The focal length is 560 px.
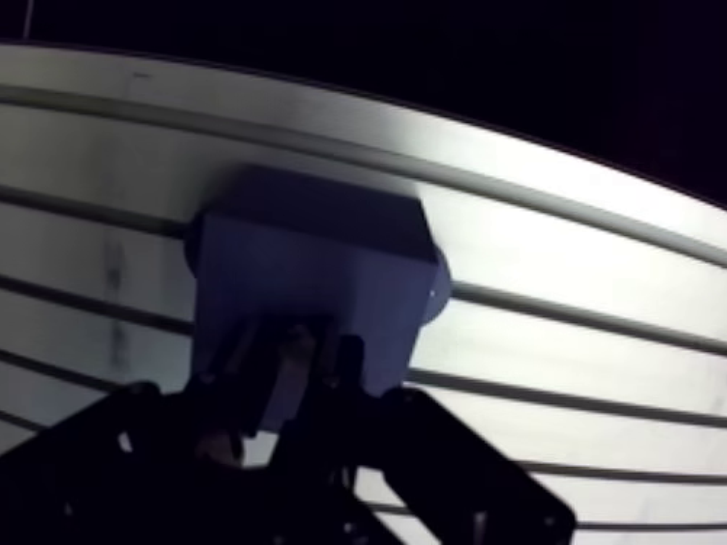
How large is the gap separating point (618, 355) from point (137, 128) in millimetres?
259

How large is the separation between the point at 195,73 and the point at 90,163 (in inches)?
2.56

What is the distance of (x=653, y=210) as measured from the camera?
0.767 ft

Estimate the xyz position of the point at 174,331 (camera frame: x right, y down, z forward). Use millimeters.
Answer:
(-94, 29, 266)

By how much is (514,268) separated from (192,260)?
14.3 centimetres

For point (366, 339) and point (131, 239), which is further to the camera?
point (131, 239)

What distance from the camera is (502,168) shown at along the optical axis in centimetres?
22.8

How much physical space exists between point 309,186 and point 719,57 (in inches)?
7.66

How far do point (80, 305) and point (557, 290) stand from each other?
0.783ft

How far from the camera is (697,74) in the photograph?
207mm

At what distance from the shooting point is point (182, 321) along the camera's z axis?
0.27m

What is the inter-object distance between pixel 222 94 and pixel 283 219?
0.08 metres

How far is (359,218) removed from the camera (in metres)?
0.19

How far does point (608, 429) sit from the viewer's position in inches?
11.32

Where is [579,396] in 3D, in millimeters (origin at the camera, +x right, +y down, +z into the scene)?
(119, 69, 286)

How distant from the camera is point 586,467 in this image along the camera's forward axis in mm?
306

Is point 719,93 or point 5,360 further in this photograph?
point 5,360

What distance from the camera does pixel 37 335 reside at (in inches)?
10.50

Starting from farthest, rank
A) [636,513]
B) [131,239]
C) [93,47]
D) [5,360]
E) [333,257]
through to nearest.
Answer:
[636,513] → [5,360] → [131,239] → [93,47] → [333,257]

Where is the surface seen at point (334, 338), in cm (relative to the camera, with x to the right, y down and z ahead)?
(-0.9, 2.1, 17.3)

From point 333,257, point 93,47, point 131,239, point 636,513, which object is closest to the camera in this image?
point 333,257

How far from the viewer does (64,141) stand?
22.4 cm

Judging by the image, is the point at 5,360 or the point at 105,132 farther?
the point at 5,360
